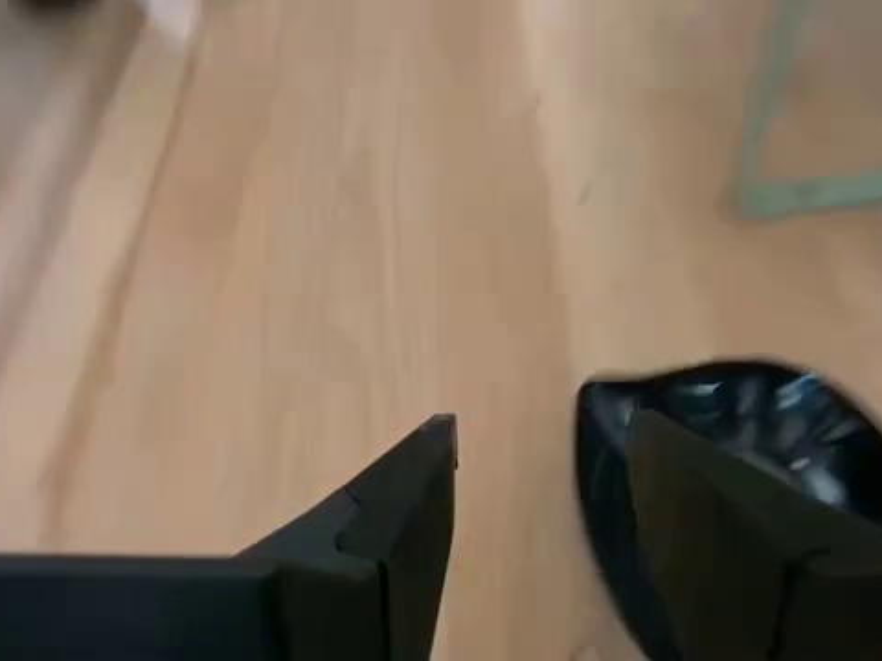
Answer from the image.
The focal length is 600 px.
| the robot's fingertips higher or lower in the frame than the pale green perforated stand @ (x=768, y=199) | lower |
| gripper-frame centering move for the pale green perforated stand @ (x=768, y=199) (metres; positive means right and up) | +0.101, +0.024 |
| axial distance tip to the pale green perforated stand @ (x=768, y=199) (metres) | 0.138 |
